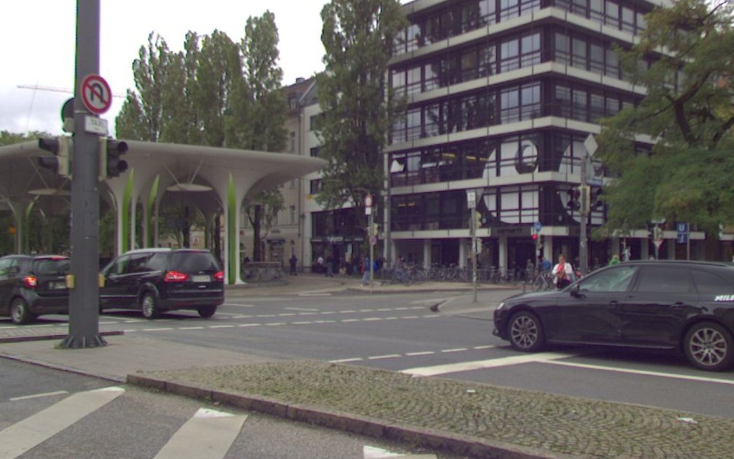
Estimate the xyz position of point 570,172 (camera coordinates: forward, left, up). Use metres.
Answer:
(50.89, -14.32, 3.94)

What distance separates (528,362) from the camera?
1013cm

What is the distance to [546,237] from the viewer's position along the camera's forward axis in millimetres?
48192

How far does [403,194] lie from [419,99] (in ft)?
25.0

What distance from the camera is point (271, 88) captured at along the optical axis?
72117 millimetres

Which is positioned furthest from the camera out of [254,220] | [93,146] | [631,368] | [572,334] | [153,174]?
[254,220]

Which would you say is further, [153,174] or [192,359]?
[153,174]

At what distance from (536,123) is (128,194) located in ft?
86.1

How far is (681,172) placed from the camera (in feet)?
64.2

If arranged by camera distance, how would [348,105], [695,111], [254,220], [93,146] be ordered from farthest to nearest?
[254,220], [348,105], [93,146], [695,111]

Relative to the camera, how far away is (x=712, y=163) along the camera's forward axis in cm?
1946

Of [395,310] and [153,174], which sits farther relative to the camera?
[153,174]

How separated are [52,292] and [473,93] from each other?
42221 millimetres

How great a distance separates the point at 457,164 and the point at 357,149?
9.78m

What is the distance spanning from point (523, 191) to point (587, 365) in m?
42.3

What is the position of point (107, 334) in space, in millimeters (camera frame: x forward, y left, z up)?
(13017, 4491, -1762)

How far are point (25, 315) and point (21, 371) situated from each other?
7.76 metres

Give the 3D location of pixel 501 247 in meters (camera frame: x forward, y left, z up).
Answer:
(53.03, -9.85, -1.25)

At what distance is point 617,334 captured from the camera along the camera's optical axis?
399 inches

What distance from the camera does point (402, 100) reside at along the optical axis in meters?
55.9

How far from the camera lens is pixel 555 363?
9977 mm

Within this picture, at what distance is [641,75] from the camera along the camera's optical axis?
21.3 m

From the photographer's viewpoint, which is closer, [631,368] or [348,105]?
[631,368]
